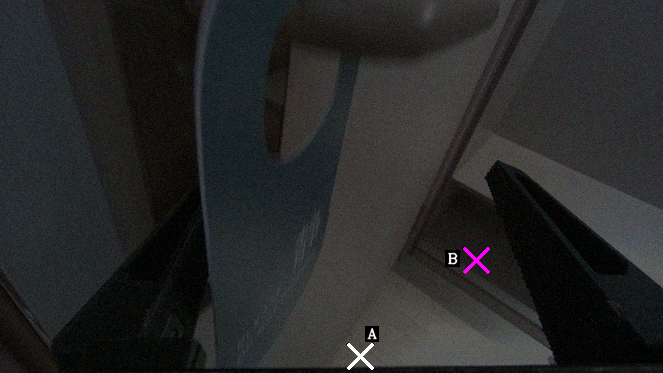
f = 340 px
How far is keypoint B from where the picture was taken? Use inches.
Estimated at 41.6 inches.
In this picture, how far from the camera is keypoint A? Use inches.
It's about 36.2 inches away.
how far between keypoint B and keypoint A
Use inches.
Just about 18.3 inches.
